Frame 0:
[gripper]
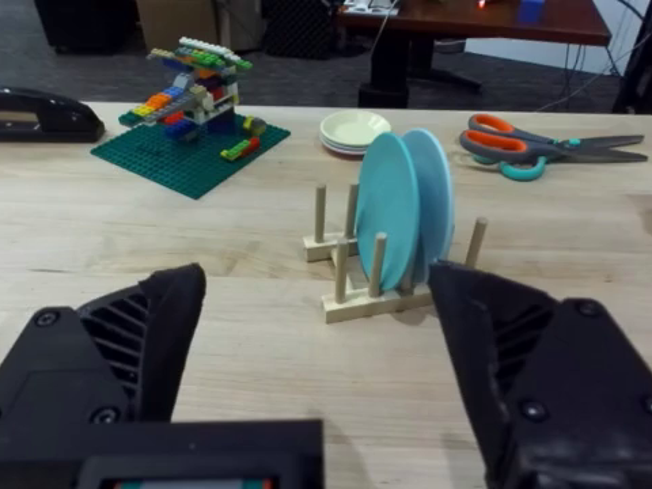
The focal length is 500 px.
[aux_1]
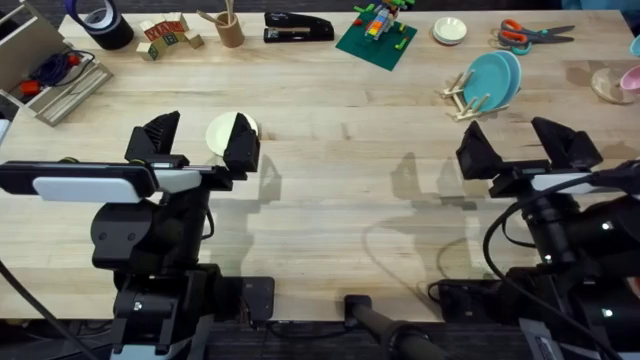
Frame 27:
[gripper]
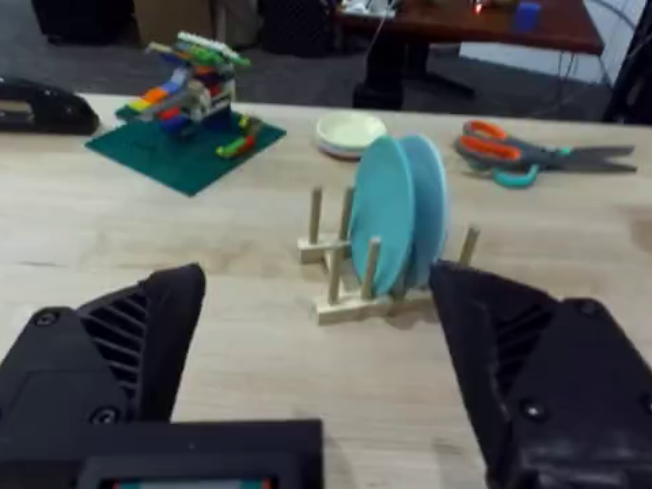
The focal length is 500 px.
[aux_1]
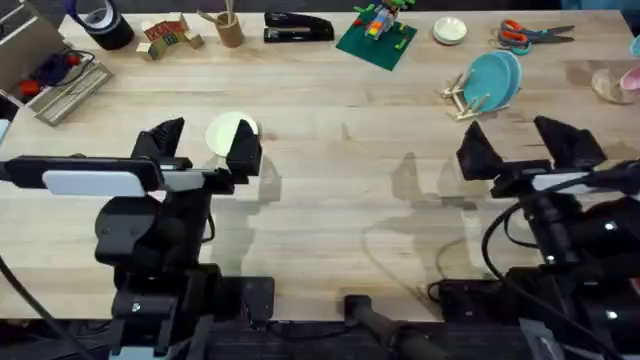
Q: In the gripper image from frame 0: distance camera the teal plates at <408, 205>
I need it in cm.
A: 32.3
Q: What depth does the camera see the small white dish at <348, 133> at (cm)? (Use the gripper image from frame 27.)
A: 56.2
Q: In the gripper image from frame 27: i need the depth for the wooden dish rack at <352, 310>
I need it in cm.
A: 36.9
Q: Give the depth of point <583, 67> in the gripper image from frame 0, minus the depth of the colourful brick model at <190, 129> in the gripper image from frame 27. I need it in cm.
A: 223.1
